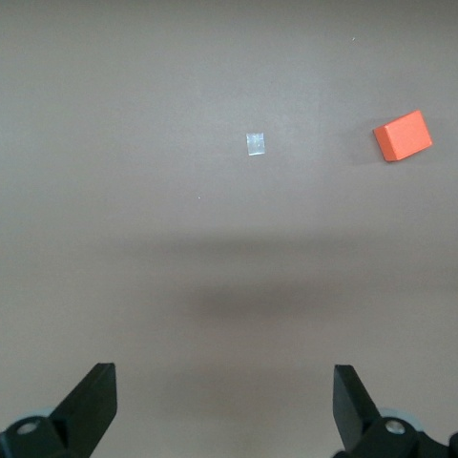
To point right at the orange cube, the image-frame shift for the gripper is up.
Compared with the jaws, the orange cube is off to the right.
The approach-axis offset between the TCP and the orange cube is 12.9 in.
